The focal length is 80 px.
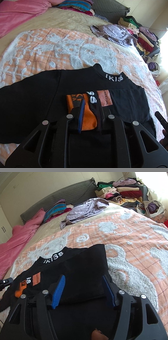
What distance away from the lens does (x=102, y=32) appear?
52.7cm

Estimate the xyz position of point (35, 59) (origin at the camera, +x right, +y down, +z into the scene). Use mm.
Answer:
(-159, -78, 214)

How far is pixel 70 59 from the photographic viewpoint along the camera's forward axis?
266 mm

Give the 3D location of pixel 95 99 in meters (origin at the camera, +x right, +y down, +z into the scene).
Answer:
(0.031, 0.041, 0.201)

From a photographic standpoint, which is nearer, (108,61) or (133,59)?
(108,61)

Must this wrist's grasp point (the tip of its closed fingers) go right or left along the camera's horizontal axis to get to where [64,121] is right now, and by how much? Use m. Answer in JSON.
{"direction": "left", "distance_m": 0.030}

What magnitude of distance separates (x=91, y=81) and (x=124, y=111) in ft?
0.456

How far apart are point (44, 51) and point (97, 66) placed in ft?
0.643

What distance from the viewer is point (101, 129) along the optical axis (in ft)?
0.206

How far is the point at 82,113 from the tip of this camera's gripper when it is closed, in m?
0.044

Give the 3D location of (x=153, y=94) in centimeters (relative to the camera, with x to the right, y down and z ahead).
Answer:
(45.6, 7.4, 37.1)

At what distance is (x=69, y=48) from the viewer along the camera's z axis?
0.298 meters

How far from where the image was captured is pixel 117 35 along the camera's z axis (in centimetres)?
57.8

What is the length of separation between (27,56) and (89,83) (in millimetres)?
228

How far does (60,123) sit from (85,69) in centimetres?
19.6

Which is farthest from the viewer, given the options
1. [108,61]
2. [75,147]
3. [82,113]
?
[108,61]

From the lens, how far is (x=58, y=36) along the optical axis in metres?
0.318

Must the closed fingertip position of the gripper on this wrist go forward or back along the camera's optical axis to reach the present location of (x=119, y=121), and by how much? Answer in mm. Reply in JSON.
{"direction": "back", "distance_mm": 67}

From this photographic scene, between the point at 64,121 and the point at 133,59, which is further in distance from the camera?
the point at 133,59

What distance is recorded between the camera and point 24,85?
5.96 inches

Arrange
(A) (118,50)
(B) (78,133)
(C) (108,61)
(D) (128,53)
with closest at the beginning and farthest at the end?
(B) (78,133) → (C) (108,61) → (A) (118,50) → (D) (128,53)

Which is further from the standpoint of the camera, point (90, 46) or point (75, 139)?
point (90, 46)

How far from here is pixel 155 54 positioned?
1188mm

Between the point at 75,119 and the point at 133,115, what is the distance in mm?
242

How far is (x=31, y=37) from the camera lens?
9.84 inches

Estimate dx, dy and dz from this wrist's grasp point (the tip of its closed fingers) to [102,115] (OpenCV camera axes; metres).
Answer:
(0.009, 0.002, -0.053)

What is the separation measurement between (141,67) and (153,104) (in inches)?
12.57
